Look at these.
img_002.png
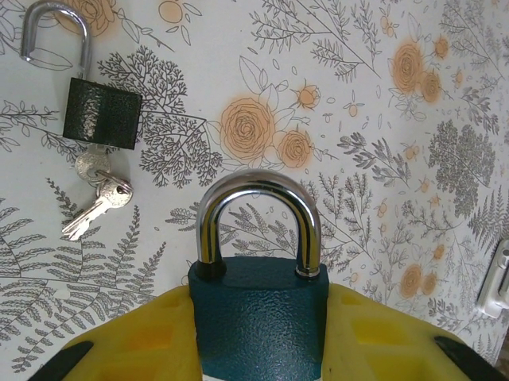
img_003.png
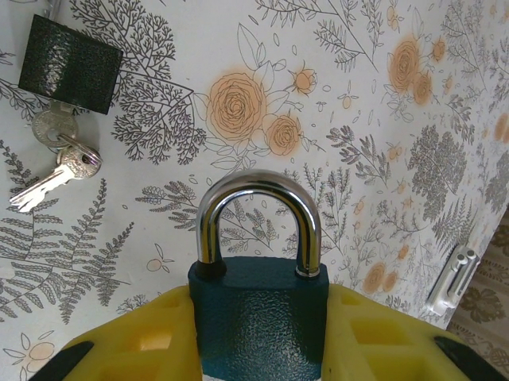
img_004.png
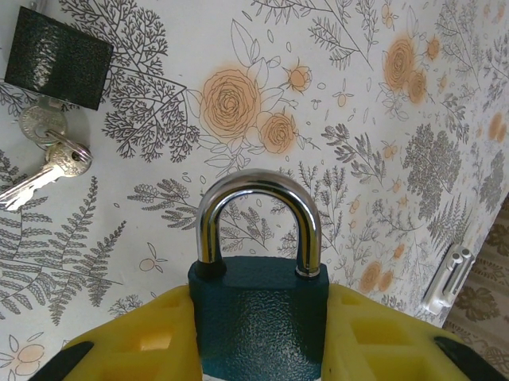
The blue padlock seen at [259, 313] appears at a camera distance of 8 centimetres.
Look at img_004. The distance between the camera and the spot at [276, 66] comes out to 19 centimetres.
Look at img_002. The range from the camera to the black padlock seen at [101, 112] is 15 centimetres.
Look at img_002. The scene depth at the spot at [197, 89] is 18 centimetres.
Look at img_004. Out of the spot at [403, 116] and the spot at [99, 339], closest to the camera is the spot at [99, 339].
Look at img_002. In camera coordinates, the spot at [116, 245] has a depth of 17 centimetres.
